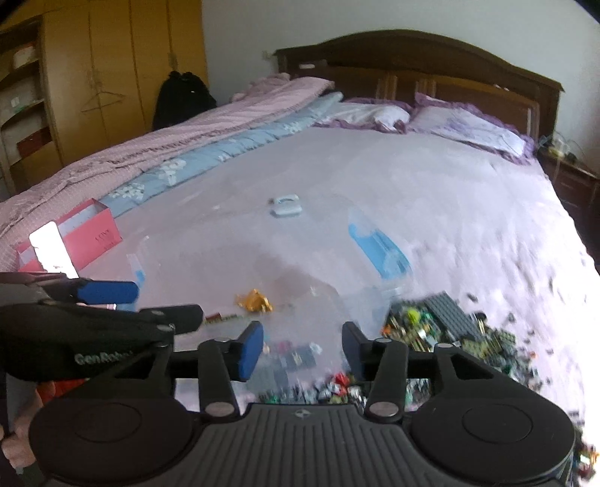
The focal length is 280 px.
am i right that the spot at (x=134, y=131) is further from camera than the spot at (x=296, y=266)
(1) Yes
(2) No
1
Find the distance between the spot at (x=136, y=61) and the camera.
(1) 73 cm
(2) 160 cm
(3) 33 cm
2
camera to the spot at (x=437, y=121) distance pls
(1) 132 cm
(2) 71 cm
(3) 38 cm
1
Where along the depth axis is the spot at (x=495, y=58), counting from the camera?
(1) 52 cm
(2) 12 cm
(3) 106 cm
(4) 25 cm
3
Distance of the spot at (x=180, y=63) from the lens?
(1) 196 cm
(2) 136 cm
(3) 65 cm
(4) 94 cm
1
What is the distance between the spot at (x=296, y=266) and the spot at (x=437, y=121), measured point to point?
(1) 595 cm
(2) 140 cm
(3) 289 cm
2
